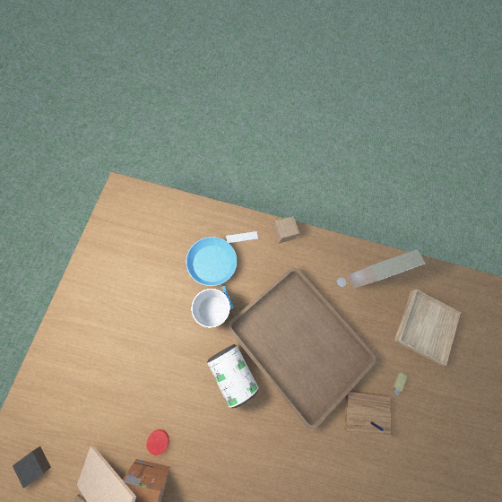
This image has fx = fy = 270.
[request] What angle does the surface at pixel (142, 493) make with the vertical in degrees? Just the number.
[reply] 90
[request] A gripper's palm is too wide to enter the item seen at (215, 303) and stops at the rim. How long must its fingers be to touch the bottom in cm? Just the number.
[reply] 7.5
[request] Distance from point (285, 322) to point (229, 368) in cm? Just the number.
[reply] 18.0
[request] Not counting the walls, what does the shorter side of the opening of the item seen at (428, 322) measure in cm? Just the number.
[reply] 12.1
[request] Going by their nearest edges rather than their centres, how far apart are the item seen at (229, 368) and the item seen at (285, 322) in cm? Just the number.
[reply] 0.7
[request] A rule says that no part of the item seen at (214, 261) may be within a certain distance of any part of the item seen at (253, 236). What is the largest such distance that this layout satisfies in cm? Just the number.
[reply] 1.5
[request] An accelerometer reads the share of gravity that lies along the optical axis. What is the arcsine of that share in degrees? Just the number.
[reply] 73
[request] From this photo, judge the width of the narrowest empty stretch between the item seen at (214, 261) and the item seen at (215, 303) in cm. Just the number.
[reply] 1.8
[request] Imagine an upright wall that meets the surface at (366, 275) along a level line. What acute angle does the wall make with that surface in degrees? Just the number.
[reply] 0
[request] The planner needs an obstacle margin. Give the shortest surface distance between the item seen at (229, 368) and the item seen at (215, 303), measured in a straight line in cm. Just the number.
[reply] 5.3
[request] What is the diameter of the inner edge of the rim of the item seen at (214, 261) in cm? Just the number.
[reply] 12.1
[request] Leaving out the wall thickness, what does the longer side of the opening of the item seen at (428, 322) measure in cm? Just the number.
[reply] 14.0
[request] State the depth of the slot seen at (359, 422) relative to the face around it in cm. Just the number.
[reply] 0.5
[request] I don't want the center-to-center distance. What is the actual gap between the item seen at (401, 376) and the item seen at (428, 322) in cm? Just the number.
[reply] 6.4
